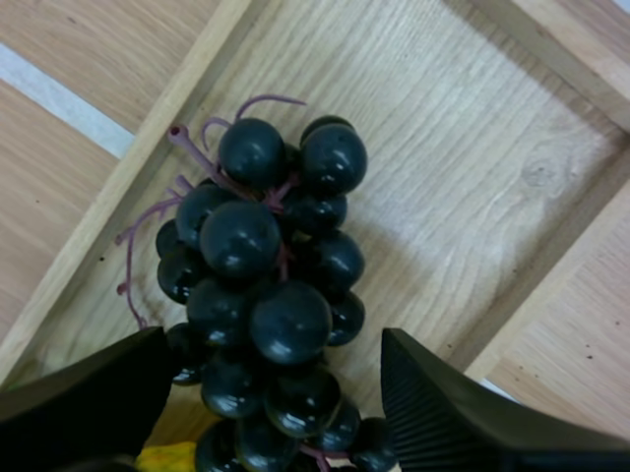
Question: Compare pixel x=21, y=259 with the grapes seen at x=267, y=294: which one is closer to the camera?
Answer: the grapes seen at x=267, y=294

Question: If you measured from the camera, would pixel x=421, y=433 or pixel x=401, y=170 be closer?
Answer: pixel x=421, y=433

Question: what depth is pixel x=439, y=26 at
Answer: 14.2cm

Question: How far is pixel x=257, y=280 from me, looking through this camera?
Answer: 10.4cm

Question: From where this photo was taken, how far away is pixel x=610, y=123?
Answer: 14.9cm

Question: Say the depth of pixel x=579, y=196.
Answer: 15.4cm

